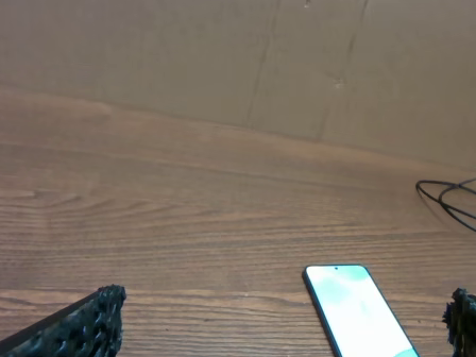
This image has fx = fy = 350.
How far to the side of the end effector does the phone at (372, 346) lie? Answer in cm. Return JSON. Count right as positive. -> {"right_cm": 7.1}
